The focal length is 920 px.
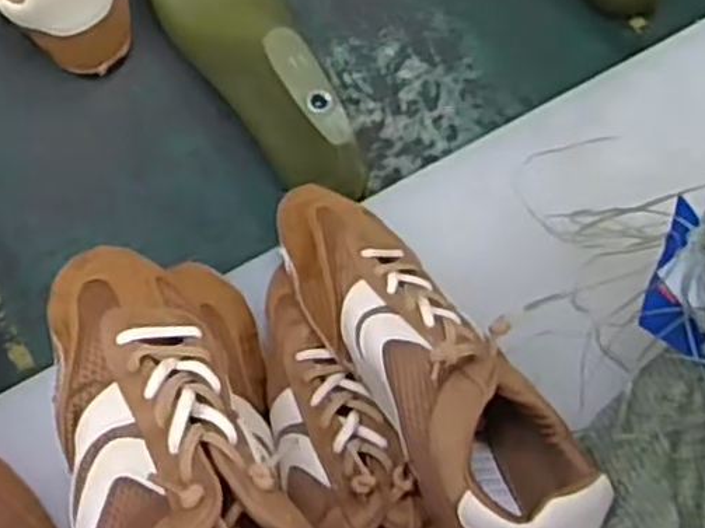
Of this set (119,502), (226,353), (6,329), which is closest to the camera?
(119,502)

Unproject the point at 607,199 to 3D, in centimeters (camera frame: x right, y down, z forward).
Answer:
(16.7, -4.3, 62.0)

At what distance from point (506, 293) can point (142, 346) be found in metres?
0.283

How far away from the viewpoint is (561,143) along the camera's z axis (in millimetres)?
668

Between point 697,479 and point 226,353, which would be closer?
point 697,479

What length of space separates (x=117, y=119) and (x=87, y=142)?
0.028 metres

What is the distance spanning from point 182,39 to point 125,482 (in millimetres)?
407

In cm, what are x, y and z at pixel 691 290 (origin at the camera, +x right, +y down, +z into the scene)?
(17.7, 1.4, 50.0)

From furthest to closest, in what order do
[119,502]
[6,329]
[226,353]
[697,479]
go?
[6,329], [226,353], [697,479], [119,502]

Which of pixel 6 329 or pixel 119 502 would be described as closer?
pixel 119 502

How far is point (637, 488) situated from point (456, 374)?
4.30 inches

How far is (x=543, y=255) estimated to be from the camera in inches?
23.99

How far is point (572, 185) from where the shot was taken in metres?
0.637

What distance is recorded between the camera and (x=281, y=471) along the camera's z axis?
505 mm

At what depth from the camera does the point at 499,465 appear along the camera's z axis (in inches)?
21.10

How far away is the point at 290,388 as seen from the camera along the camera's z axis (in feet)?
1.694

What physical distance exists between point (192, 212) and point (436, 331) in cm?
24.7

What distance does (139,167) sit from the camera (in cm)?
67.5

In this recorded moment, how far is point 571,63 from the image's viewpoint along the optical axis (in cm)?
73.3

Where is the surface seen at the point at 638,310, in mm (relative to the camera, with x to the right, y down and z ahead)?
(173, 28, 578)

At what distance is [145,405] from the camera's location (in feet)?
1.291

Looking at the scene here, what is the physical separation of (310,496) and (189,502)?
152 millimetres
